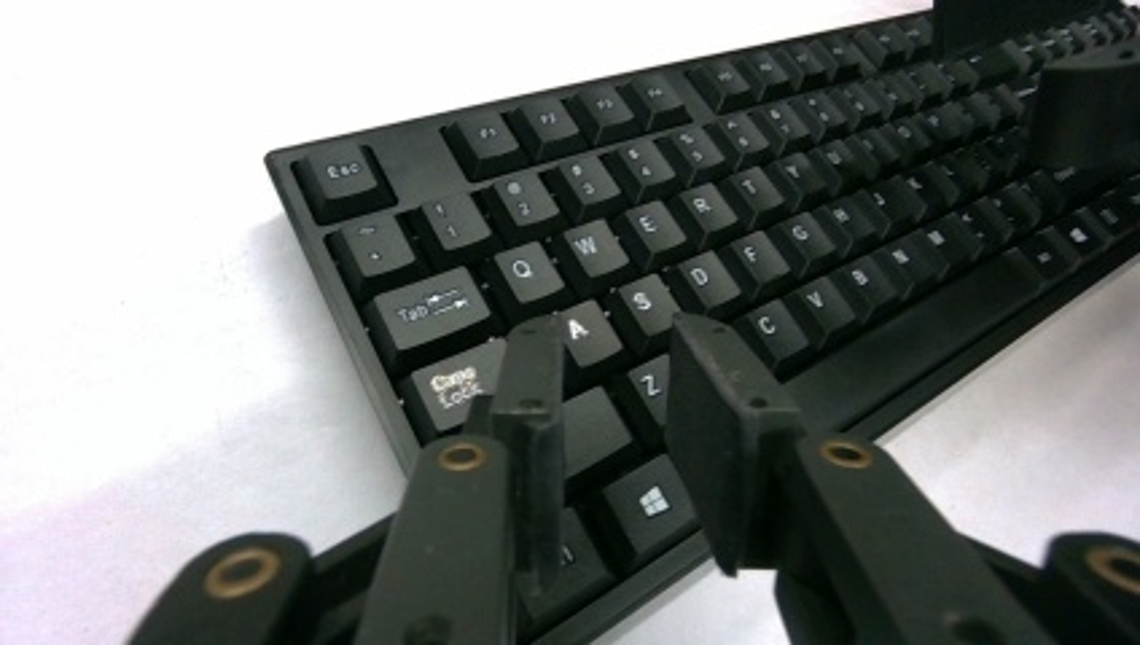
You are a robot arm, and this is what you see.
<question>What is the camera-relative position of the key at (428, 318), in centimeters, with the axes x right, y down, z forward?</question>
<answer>(-3.0, -0.1, 12.5)</answer>
